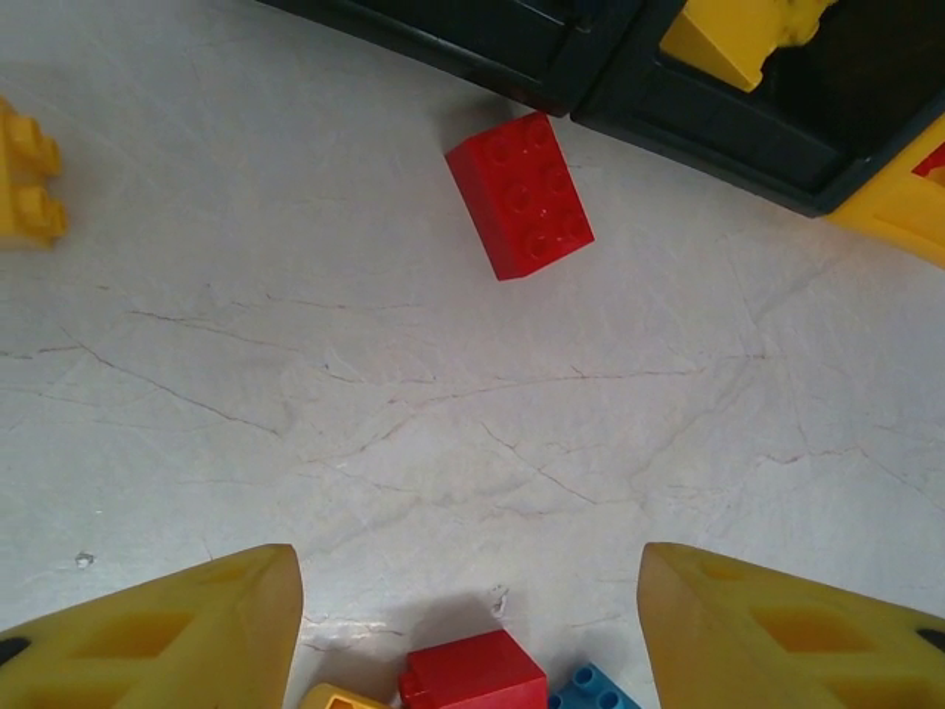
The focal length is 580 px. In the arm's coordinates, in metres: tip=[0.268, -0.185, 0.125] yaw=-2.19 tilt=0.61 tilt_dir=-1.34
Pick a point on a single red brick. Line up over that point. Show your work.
Single red brick: pixel (520, 197)
Where the gripper would land: (330, 461)
Offset right in the image ≈ 0.057 m
Offset up in the image ≈ 0.086 m
Image right, in the arm's axes = (cos(yaw), sin(yaw)) = (cos(-2.19), sin(-2.19)) = (-0.580, -0.814)
Image up, in the arm's axes = (-sin(yaw), cos(yaw)) = (0.814, -0.580)
Move = offset right × image right + offset up × image up = 0.057 × (-0.580, -0.814) + 0.086 × (0.814, -0.580) = (0.037, -0.096) m
Goal = tip + move = (0.268, -0.185) + (0.037, -0.096) = (0.305, -0.281) m
Length of the move = √(0.037² + (-0.096)²) = 0.103 m
Lined up already (within 0.02 m)? 0.103 ≥ 0.02, so no
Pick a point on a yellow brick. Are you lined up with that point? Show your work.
Yellow brick: pixel (27, 169)
Where the gripper would land: (330, 461)
Offset right in the image ≈ -0.076 m
Offset up in the image ≈ 0.079 m
Image right, in the arm's axes = (cos(yaw), sin(yaw)) = (cos(-2.19), sin(-2.19)) = (-0.580, -0.814)
Image up, in the arm's axes = (-sin(yaw), cos(yaw)) = (0.814, -0.580)
Move = offset right × image right + offset up × image up = -0.076 × (-0.580, -0.814) + 0.079 × (0.814, -0.580) = (0.108, 0.016) m
Goal = tip + move = (0.268, -0.185) + (0.108, 0.016) = (0.376, -0.169) m
Length of the move = √(0.108² + 0.016²) = 0.109 m
Lined up (within 0.02 m)? 0.109 ≥ 0.02, so no
